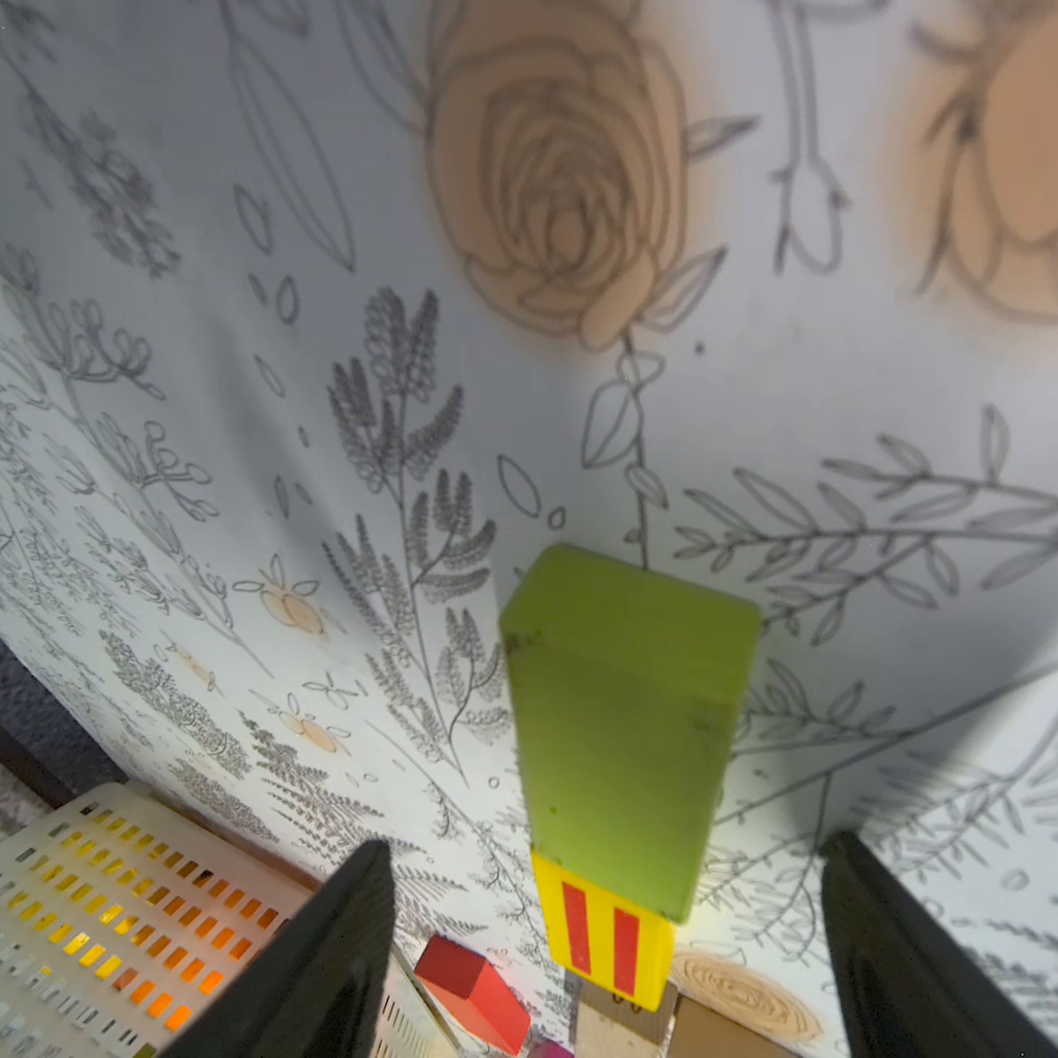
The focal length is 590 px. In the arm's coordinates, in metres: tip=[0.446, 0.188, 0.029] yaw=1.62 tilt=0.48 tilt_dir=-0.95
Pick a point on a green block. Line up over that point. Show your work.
Green block: pixel (627, 644)
Where the gripper would land: (611, 860)
Offset right in the picture ≈ -0.001 m
Offset up in the picture ≈ 0.046 m
Picture right, in the arm's axes = (cos(yaw), sin(yaw)) = (cos(1.62), sin(1.62)) = (-0.049, 0.999)
Picture up, in the arm's axes = (-sin(yaw), cos(yaw)) = (-0.999, -0.049)
Move = offset right × picture right + offset up × picture up = -0.001 × (-0.049, 0.999) + 0.046 × (-0.999, -0.049) = (-0.046, -0.003) m
New position = tip + move = (0.446, 0.188) + (-0.046, -0.003) = (0.400, 0.185) m
Length of the move = √((-0.046)² + (-0.003)²) = 0.046 m
Already lined up (within 0.02 m)? 0.046 ≥ 0.02, so no
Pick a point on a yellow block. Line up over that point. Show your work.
Yellow block: pixel (609, 942)
Where the gripper would land: (611, 860)
Offset right in the picture ≈ 0.000 m
Offset up in the picture ≈ -0.035 m
Picture right, in the arm's axes = (cos(yaw), sin(yaw)) = (cos(1.62), sin(1.62)) = (-0.049, 0.999)
Picture up, in the arm's axes = (-sin(yaw), cos(yaw)) = (-0.999, -0.049)
Move = offset right × picture right + offset up × picture up = 0.000 × (-0.049, 0.999) + (-0.035) × (-0.999, -0.049) = (0.035, 0.002) m
New position = tip + move = (0.446, 0.188) + (0.035, 0.002) = (0.481, 0.190) m
Length of the move = √(0.035² + 0.002²) = 0.035 m
Already lined up (within 0.02 m)? 0.035 ≥ 0.02, so no
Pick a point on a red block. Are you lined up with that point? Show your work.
Red block: pixel (457, 972)
Where the gripper would land: (611, 860)
Offset right in the picture ≈ -0.069 m
Offset up in the picture ≈ -0.187 m
Picture right, in the arm's axes = (cos(yaw), sin(yaw)) = (cos(1.62), sin(1.62)) = (-0.049, 0.999)
Picture up, in the arm's axes = (-sin(yaw), cos(yaw)) = (-0.999, -0.049)
Move = offset right × picture right + offset up × picture up = -0.069 × (-0.049, 0.999) + (-0.187) × (-0.999, -0.049) = (0.190, -0.060) m
New position = tip + move = (0.446, 0.188) + (0.190, -0.060) = (0.636, 0.128) m
Length of the move = √(0.190² + (-0.060)²) = 0.199 m
Lined up (within 0.02 m)? 0.199 ≥ 0.02, so no
